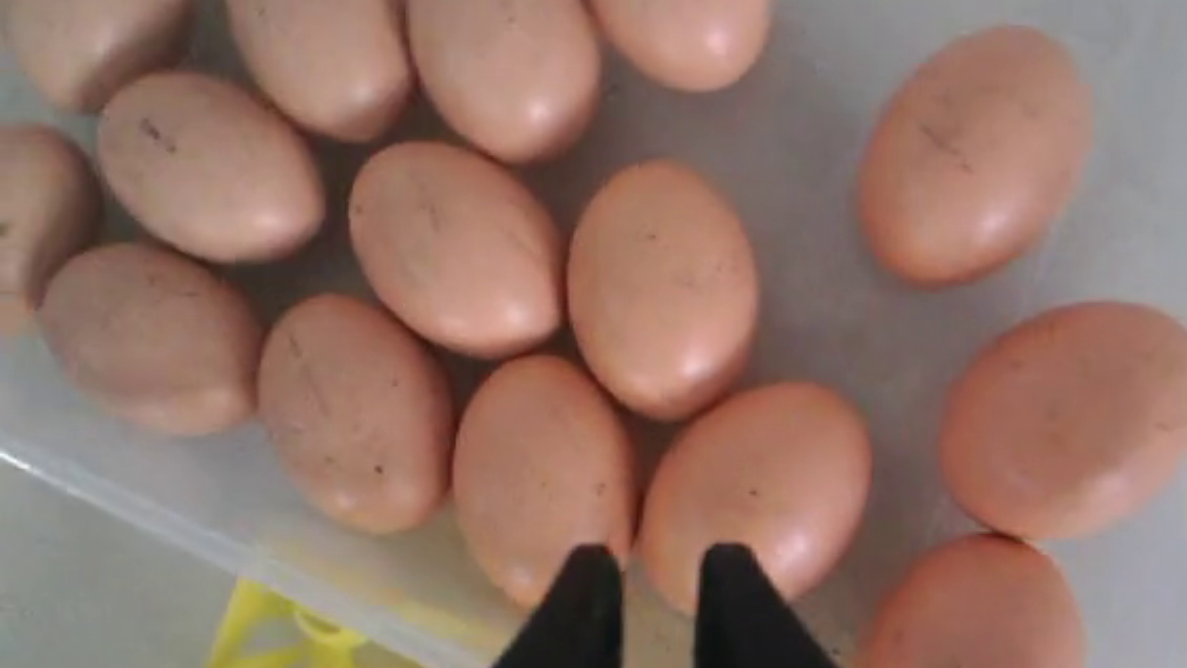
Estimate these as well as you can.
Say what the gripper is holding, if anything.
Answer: Nothing; its jaws are open and empty.
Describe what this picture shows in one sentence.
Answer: Many brown eggs lie in a pale, translucent container, with two dark gripper tips at the bottom edge and part of a bright yellow object showing at the lower left.
How wide is the eggs at (662, 288) where the fingers would close on it?
Answer: 1.6 inches.
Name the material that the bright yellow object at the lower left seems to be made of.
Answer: Plastic
What distance separates the eggs at (662, 288) from the camera?
Answer: 8.2 inches.
